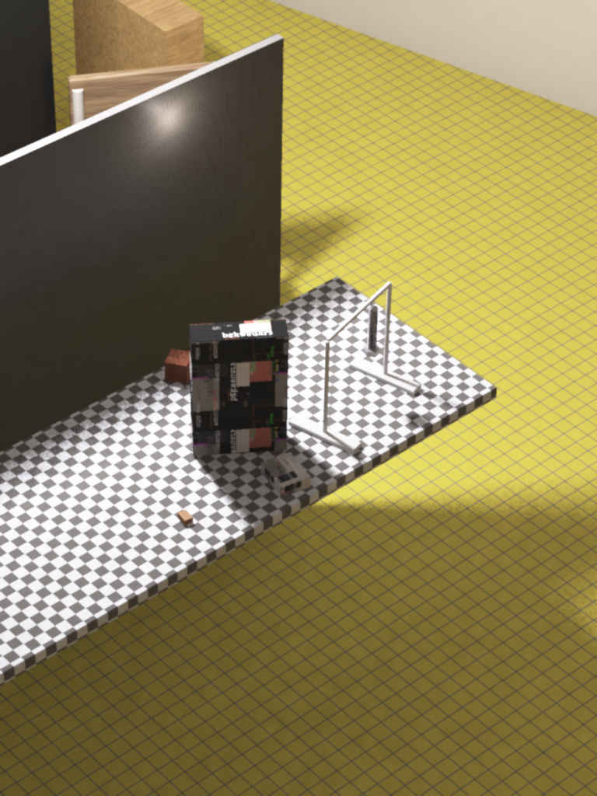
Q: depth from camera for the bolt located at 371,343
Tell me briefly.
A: 5.03 m, roughly.
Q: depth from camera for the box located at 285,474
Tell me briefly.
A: 4.91 m, roughly.
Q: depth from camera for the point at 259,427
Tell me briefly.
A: 4.96 m, roughly.
